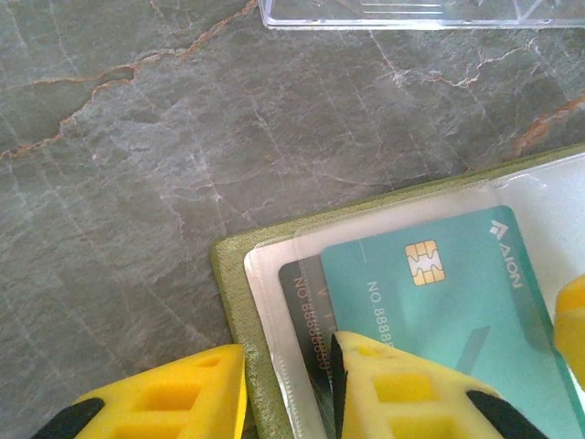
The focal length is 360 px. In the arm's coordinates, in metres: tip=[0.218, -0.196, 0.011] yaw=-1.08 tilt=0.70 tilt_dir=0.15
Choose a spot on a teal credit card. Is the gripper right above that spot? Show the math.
Teal credit card: at (439, 311)
Spot straight below the gripper: (292, 353)
Offset right in the picture ≈ 0.037 m
Offset up in the picture ≈ 0.011 m
Picture right, in the arm's axes = (cos(yaw), sin(yaw)) = (cos(-1.08), sin(-1.08)) = (0.471, -0.882)
Picture up, in the arm's axes = (-sin(yaw), cos(yaw)) = (0.882, 0.471)
Move = offset right · picture right + offset up · picture up = 0.037 · (0.471, -0.882) + 0.011 · (0.882, 0.471) = (0.027, -0.027) m
Target = tip + move = (0.218, -0.196) + (0.027, -0.027) = (0.245, -0.223) m
Length of the move = √(0.027² + (-0.027)²) = 0.038 m
Lined up (within 0.02 m)? 0.038 ≥ 0.02, so no
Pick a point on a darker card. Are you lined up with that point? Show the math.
Darker card: at (307, 306)
Spot straight below the gripper: (292, 353)
Offset right in the picture ≈ 0.004 m
Offset up in the picture ≈ 0.012 m
Picture right, in the arm's axes = (cos(yaw), sin(yaw)) = (cos(-1.08), sin(-1.08)) = (0.471, -0.882)
Picture up, in the arm's axes = (-sin(yaw), cos(yaw)) = (0.882, 0.471)
Move = offset right · picture right + offset up · picture up = 0.004 · (0.471, -0.882) + 0.012 · (0.882, 0.471) = (0.012, 0.002) m
Target = tip + move = (0.218, -0.196) + (0.012, 0.002) = (0.230, -0.194) m
Length of the move = √(0.012² + 0.002²) = 0.012 m
Lined up (within 0.02 m)? 0.012 < 0.02, so yes
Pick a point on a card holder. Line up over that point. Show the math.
Card holder: at (236, 274)
Spot straight below the gripper: (292, 353)
Offset right in the picture ≈ -0.015 m
Offset up in the picture ≈ 0.021 m
Picture right, in the arm's axes = (cos(yaw), sin(yaw)) = (cos(-1.08), sin(-1.08)) = (0.471, -0.882)
Picture up, in the arm's axes = (-sin(yaw), cos(yaw)) = (0.882, 0.471)
Move = offset right · picture right + offset up · picture up = -0.015 · (0.471, -0.882) + 0.021 · (0.882, 0.471) = (0.011, 0.023) m
Target = tip + move = (0.218, -0.196) + (0.011, 0.023) = (0.229, -0.173) m
Length of the move = √(0.011² + 0.023²) = 0.025 m
Lined up already (within 0.02 m)? 0.025 ≥ 0.02, so no
